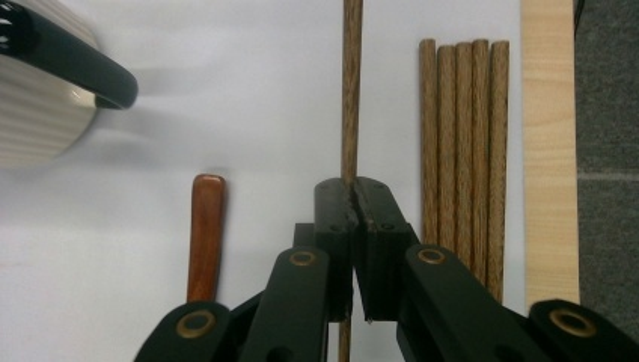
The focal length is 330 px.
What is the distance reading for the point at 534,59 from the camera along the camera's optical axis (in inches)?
6.60

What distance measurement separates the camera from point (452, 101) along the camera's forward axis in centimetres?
14.4

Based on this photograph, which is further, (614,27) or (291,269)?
(614,27)

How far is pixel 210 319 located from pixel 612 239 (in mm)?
1002

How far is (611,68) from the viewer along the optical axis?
0.787 metres

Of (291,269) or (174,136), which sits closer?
(291,269)

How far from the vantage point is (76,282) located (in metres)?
0.159

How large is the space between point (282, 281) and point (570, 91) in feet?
0.595

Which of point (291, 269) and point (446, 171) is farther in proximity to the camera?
point (446, 171)

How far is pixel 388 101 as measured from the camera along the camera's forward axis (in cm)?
15.4

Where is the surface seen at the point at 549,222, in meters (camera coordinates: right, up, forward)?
(0.115, -0.021, 0.163)

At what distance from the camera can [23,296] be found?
0.527 feet

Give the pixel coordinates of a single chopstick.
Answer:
[350, 91]

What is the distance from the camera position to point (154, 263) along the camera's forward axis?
0.515 feet

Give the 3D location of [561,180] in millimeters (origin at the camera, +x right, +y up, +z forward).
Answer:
(122, 1, 164)

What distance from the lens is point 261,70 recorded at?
0.521 ft

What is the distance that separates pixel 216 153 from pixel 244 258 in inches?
2.06

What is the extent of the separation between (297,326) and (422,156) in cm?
11.2
